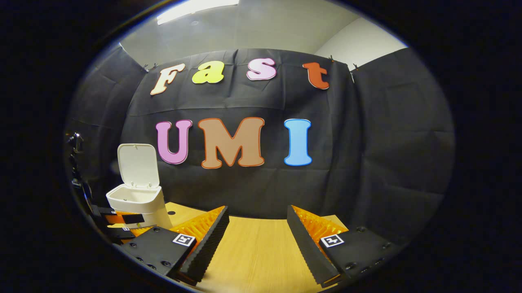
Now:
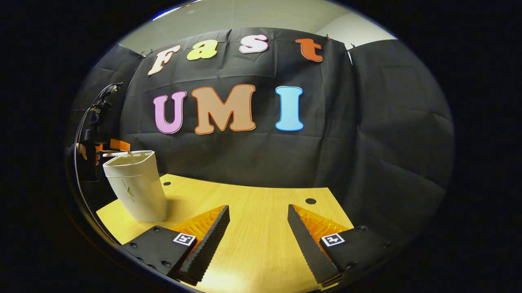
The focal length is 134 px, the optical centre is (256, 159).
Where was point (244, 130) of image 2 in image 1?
[252, 165]
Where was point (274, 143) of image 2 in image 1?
[283, 177]
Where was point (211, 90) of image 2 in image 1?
[219, 122]
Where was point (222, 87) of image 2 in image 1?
[230, 119]
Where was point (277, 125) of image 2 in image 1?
[286, 160]
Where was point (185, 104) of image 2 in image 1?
[191, 135]
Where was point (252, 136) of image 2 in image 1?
[261, 171]
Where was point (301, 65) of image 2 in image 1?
[308, 94]
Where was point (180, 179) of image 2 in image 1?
[185, 209]
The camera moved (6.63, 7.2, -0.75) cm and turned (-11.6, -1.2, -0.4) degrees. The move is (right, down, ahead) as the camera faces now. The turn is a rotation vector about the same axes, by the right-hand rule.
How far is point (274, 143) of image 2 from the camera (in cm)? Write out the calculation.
In image 1: (283, 177)
Lens distortion: small
Corrected for the turn = (283, 177) rotated by (11.6, 1.2, 0.4) degrees = (286, 150)
Disparity in x = 286 − 274 = 12 px
Pixels from centre = 286 − 256 = 30 px
Depth = (focal length × move right − pixels from centre × move ahead) ÷ disparity = (134 × 6.63 − 30 × (-0.75)) ÷ 12 = (888.42 − (-22.5)) ÷ 12 = 910.92 ÷ 12 = 75.9 cm
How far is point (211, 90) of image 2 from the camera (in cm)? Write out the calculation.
In image 1: (219, 122)
Lens distortion: too large to triangulate
Depth by eye ≈ 66.2 cm
